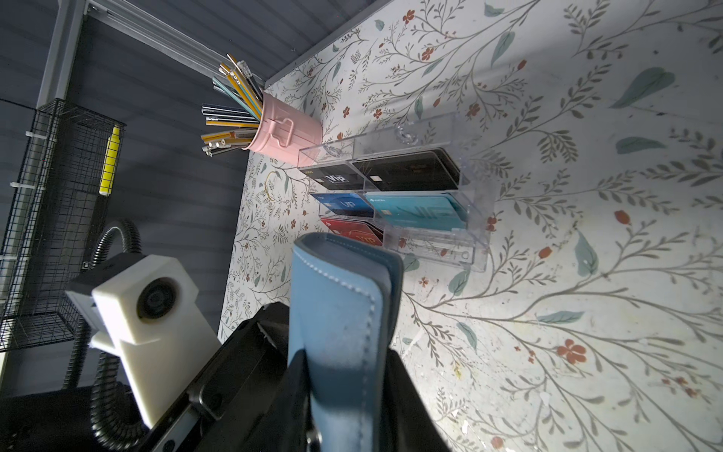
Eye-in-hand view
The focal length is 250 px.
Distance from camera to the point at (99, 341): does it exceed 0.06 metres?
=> yes
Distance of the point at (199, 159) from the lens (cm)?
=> 67.3 centimetres
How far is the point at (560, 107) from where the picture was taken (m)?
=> 0.211 metres
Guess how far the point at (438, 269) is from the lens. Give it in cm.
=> 26.8 centimetres
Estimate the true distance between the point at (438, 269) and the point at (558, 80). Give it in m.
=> 0.188 metres
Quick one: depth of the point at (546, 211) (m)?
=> 0.208 metres
